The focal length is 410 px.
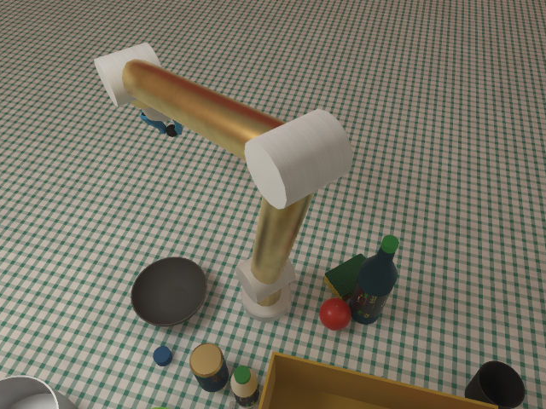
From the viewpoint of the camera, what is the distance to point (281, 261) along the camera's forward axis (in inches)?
29.31

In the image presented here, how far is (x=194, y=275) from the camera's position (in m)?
1.022

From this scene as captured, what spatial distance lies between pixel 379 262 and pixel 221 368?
369mm

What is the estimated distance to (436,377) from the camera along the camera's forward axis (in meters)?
0.888

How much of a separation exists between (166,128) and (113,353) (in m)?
0.540

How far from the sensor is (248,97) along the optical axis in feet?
4.901

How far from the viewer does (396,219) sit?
1151 millimetres

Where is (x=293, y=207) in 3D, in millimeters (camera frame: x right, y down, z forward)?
(27, 4, 551)

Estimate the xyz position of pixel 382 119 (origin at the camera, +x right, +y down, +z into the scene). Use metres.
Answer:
(0.380, -0.294, 1.413)

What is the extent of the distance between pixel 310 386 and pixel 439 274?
1.448ft

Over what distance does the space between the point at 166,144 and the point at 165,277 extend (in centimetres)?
49.9

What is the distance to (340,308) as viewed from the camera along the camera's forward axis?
3.021 ft

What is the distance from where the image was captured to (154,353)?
90.8 centimetres

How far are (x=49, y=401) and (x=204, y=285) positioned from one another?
0.389 m

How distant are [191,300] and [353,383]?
16.98 inches

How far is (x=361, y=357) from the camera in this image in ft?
3.013

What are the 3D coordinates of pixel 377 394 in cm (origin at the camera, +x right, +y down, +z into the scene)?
(20.3, 36.8, 79.3)

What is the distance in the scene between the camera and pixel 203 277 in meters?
0.991
